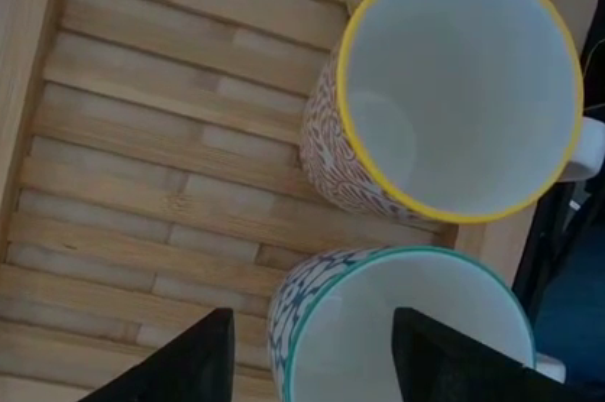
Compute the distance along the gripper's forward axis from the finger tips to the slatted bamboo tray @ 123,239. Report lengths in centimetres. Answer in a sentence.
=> It's 13.1 centimetres.
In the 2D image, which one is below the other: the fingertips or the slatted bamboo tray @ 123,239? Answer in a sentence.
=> The fingertips appear below the slatted bamboo tray @ 123,239 in the 2D image.
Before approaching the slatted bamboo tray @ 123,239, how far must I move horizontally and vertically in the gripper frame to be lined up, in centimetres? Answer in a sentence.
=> Move 8.9 centimetres to the left and 2.1 centimetres down.
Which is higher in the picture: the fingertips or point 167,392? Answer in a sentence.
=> In the picture, the fingertips appear higher than point 167,392.
